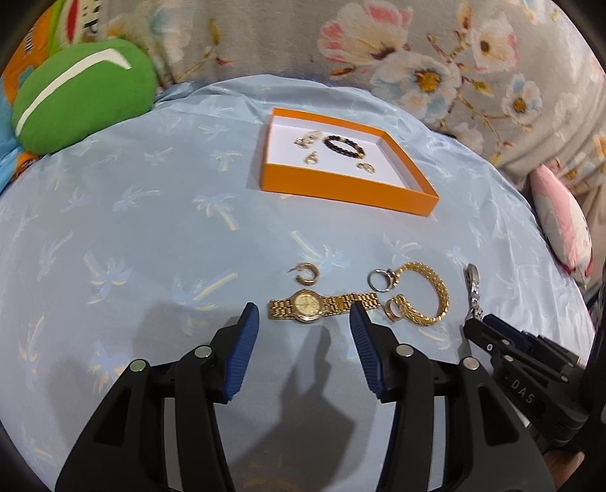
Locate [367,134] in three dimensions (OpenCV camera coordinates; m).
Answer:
(0.116, -0.201, 0.377)

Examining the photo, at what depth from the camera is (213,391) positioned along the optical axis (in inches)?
2.42

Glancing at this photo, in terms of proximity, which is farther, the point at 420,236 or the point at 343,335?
the point at 420,236

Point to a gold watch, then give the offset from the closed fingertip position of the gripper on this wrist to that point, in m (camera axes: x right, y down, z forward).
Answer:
(307, 305), offset (0.003, 0.003, 0.013)

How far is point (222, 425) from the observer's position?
3.45 inches

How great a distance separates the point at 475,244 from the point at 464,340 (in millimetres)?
165

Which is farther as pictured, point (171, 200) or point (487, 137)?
point (487, 137)

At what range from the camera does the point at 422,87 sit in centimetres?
39.1

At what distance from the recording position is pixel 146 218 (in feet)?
0.545

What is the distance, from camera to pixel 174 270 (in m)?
0.143

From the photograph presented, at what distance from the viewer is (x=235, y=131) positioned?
30.5cm

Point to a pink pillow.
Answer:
[564,223]

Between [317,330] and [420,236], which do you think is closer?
[317,330]

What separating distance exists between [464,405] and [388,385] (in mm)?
28

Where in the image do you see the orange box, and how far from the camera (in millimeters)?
(341,189), 228 millimeters

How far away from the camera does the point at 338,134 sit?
14.70 inches

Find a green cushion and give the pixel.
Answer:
(83,95)

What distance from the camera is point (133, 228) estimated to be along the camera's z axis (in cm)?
15.6

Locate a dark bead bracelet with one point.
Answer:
(343, 146)

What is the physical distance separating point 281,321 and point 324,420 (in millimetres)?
66

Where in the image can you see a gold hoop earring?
[309,273]

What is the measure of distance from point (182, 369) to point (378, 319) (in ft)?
0.427

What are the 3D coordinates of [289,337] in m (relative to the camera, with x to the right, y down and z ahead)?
(-0.008, 0.055, 0.132)
